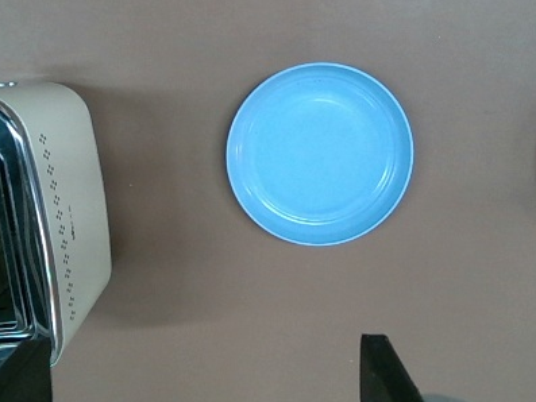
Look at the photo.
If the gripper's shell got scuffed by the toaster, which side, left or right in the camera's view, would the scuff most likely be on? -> Left
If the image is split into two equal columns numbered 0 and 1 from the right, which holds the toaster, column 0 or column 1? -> Column 1
